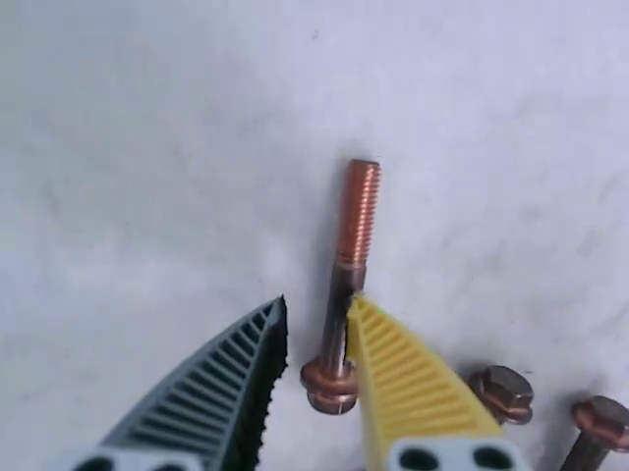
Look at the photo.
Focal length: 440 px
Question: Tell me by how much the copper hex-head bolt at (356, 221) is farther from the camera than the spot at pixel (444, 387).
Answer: Around 3.0 centimetres.

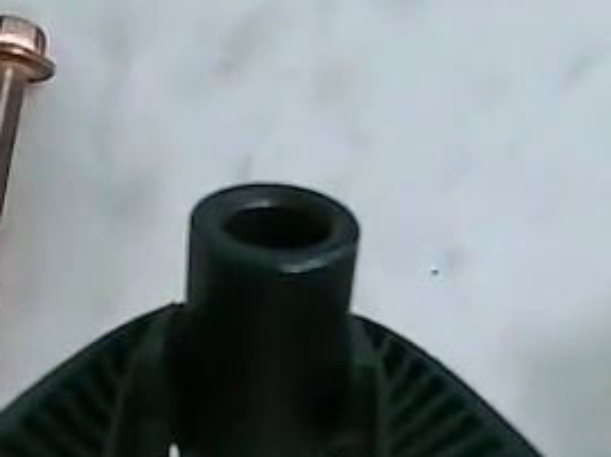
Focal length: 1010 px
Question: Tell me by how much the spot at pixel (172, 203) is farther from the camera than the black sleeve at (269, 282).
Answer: Around 10.1 centimetres.

